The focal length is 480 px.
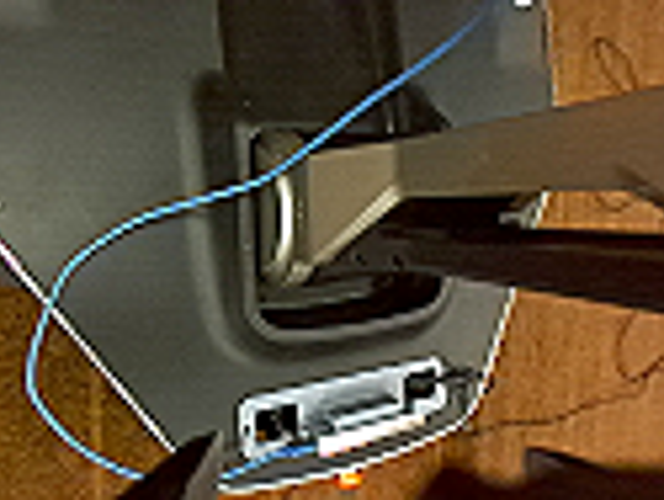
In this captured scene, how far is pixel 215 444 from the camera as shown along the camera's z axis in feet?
0.378

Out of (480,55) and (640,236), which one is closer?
(640,236)

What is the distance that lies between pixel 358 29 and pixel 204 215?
0.829 feet

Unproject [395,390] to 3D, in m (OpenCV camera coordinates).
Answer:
(0.062, 0.140, 0.485)

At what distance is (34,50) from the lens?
33.7cm

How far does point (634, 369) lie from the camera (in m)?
1.211

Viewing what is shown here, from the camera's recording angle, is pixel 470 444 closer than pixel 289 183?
No

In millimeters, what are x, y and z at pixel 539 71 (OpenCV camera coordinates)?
(241, -209, 588)

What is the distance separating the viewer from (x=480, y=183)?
218 mm

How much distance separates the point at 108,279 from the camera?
13.99 inches

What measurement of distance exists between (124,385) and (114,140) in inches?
7.51

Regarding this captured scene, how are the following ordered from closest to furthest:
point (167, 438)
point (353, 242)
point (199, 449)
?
point (199, 449) → point (353, 242) → point (167, 438)

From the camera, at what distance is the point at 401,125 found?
0.499 meters

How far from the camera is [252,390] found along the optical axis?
41.4 centimetres

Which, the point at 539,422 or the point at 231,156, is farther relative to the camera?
the point at 539,422

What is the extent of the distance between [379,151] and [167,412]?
0.889 ft

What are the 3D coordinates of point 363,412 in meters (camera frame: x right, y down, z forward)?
(0.029, 0.151, 0.453)

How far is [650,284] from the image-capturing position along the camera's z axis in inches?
7.11

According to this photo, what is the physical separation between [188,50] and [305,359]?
28.2cm

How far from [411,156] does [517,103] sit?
0.383 meters

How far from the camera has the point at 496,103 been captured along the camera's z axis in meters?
0.558

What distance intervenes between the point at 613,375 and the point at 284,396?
3.399 ft

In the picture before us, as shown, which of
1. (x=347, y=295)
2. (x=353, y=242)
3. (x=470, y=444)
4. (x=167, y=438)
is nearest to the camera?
(x=353, y=242)
